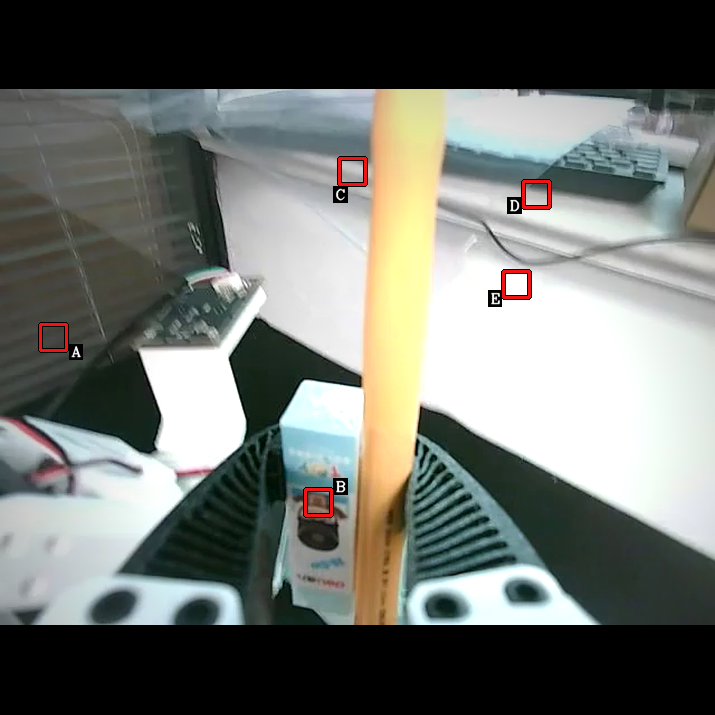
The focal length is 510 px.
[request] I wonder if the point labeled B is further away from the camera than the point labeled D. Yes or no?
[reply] no
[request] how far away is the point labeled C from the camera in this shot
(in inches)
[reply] 19 inches
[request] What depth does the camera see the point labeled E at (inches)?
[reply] 17 inches
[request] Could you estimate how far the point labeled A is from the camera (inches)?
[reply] 25 inches
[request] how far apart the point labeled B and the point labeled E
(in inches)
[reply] 15 inches
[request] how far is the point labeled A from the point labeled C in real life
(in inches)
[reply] 17 inches
